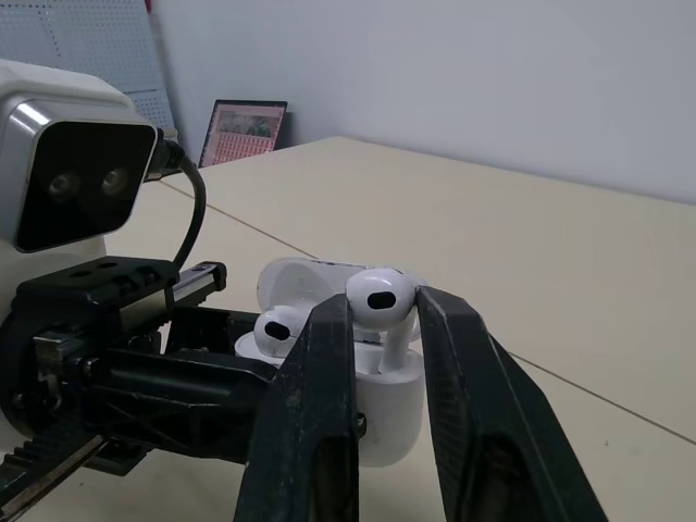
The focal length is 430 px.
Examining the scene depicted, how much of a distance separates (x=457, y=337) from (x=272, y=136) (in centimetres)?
94.0

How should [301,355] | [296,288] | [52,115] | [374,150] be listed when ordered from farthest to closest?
[374,150], [296,288], [52,115], [301,355]

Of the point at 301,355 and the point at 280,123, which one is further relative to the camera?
the point at 280,123

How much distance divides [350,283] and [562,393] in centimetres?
21.7

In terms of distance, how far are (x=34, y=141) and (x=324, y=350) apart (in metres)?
0.08

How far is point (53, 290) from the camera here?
0.375 ft

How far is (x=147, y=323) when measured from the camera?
0.14 metres

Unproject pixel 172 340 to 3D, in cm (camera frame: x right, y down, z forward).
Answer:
(-6.6, 2.8, 15.7)

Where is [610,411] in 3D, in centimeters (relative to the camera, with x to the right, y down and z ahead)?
(15.1, 8.5, 24.3)

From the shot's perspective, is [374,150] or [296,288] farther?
[374,150]

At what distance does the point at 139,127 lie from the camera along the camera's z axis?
119mm

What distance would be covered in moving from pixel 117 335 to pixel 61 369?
0.02m

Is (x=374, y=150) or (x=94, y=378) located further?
(x=374, y=150)

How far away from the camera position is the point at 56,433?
0.11 meters

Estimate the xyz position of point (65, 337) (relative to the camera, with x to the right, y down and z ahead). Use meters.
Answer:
(-0.074, 0.019, 0.109)

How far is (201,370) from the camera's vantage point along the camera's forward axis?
105mm

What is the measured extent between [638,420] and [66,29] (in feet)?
4.33

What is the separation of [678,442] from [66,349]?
0.922 ft

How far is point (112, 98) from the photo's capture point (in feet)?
0.39

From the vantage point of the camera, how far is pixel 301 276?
0.428 feet

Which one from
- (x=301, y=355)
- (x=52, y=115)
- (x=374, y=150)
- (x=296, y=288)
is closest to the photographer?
(x=301, y=355)

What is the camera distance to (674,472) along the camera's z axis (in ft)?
0.68

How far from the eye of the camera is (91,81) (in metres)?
0.12
